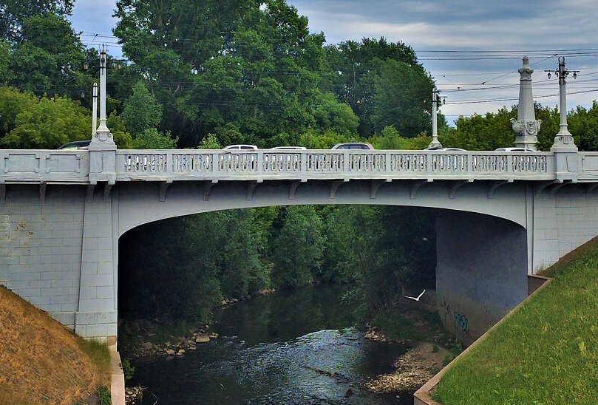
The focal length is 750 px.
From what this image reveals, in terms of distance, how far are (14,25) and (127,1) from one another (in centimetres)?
1049

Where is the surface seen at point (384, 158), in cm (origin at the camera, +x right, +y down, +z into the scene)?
(375, -193, 3291)

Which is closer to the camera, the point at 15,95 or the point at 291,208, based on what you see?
the point at 15,95

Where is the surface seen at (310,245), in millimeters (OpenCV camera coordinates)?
(1111, 4040, 70675)

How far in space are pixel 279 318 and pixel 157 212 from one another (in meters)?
25.2

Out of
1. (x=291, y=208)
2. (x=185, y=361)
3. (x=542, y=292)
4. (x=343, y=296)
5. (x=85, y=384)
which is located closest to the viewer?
(x=85, y=384)

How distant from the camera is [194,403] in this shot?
34.0 m

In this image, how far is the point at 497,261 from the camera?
129ft

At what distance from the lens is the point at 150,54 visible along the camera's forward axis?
2626 inches

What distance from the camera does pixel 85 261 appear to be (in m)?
29.7

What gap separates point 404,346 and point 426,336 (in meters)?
1.49

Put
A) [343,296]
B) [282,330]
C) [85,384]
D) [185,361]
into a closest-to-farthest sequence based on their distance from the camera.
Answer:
[85,384] < [185,361] < [282,330] < [343,296]

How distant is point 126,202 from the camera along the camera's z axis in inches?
1204

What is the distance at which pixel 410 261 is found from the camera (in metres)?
50.8

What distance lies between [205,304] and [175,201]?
60.4ft

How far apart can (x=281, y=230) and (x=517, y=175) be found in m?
37.7

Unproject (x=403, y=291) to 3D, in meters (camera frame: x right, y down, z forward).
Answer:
(7.07, 6.03, 51.22)

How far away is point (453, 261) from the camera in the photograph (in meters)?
44.8

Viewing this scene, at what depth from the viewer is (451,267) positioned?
148 feet

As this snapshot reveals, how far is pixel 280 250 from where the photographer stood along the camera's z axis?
6970 cm

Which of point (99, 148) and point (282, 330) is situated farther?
point (282, 330)

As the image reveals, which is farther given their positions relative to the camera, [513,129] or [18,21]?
[18,21]

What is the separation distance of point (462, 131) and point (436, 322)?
16021 millimetres
